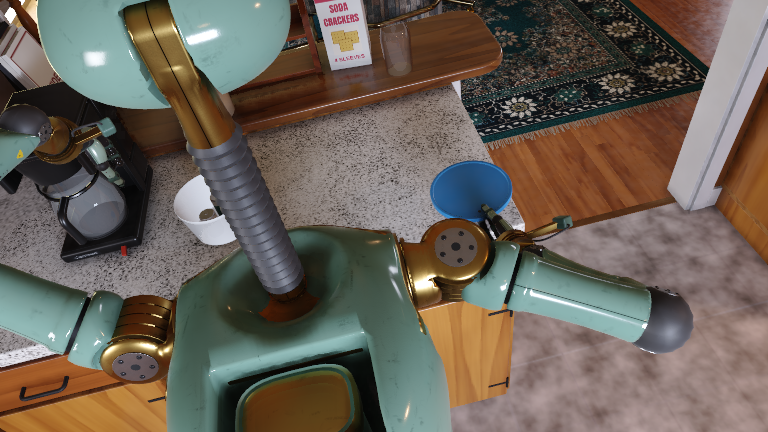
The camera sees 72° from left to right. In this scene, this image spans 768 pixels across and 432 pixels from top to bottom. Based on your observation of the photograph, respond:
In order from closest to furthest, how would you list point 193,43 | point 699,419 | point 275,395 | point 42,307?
1. point 193,43
2. point 275,395
3. point 42,307
4. point 699,419

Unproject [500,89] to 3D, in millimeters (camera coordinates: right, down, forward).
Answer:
(618, -671, 2797)

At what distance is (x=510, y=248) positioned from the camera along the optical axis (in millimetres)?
578

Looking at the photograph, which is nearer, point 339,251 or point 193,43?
point 193,43

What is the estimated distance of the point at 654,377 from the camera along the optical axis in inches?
66.36

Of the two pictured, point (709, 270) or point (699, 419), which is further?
point (709, 270)

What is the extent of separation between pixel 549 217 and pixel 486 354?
0.960 metres

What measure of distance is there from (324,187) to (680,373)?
1.321 m

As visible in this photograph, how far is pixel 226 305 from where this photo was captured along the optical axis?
0.527m

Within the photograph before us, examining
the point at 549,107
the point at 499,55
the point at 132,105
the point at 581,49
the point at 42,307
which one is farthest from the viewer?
the point at 581,49

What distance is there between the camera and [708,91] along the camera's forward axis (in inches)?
70.77

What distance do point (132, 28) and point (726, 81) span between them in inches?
74.65

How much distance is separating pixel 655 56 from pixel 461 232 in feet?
8.935

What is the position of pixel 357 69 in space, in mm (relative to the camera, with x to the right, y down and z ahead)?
(-70, -387, 1394)

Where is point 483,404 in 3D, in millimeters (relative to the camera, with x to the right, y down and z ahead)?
(322, 611, 1709)

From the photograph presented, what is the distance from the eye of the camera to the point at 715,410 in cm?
159.4

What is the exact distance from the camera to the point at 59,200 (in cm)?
102.5

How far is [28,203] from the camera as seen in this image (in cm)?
128.6

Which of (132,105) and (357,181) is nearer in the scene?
(132,105)

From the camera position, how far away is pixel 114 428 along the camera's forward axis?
1289mm

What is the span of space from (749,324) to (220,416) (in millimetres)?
1878

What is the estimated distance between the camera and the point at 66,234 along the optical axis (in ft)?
3.766

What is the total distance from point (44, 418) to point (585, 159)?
2.168 meters
